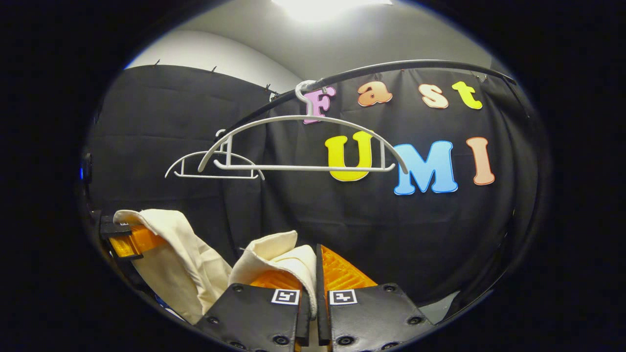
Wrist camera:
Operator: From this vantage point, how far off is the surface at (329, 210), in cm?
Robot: 82.8 centimeters
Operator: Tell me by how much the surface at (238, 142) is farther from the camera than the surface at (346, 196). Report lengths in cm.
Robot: 19.1 centimeters
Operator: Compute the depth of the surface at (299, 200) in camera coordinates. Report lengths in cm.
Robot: 93.1 centimeters
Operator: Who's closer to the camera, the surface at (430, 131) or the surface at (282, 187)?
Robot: the surface at (430, 131)
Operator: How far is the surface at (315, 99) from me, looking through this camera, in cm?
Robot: 102.1 centimeters
